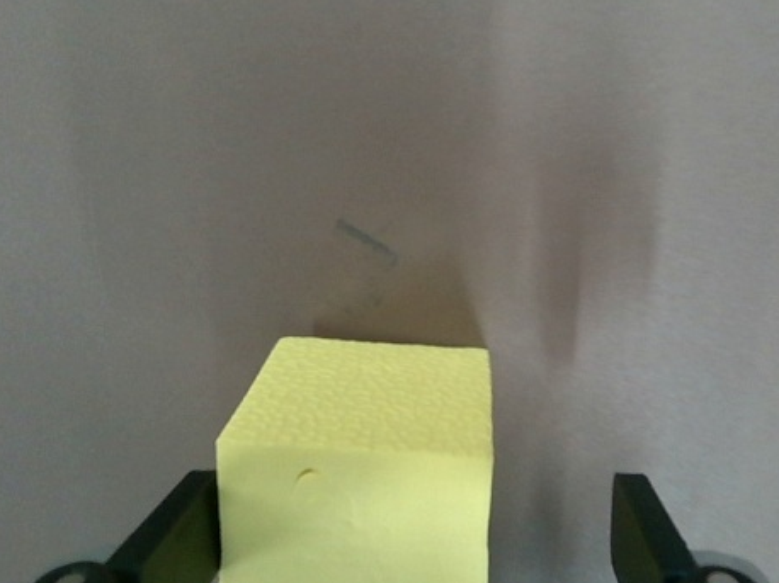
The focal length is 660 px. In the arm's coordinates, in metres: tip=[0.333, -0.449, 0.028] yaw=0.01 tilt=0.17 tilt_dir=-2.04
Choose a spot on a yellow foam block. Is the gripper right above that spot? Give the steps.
Yellow foam block: pixel (354, 454)
Where the gripper would land: (418, 511)
Gap right in the image: about -0.009 m
Gap up in the image: about 0.030 m
Image right, in the arm's axes = (cos(yaw), sin(yaw)) = (cos(0.01), sin(0.01)) = (1.000, 0.010)
Image up, in the arm's axes = (-sin(yaw), cos(yaw)) = (-0.010, 1.000)
Move = gap right * image right + gap up * image up = -0.009 * (1.000, 0.010) + 0.030 * (-0.010, 1.000) = (-0.009, 0.030) m
Target = tip + move = (0.333, -0.449) + (-0.009, 0.030) = (0.324, -0.419) m
Length of the move = sqrt((-0.009)^2 + 0.030^2) = 0.031 m
Lined up (within 0.02 m)? 0.031 >= 0.02, so no
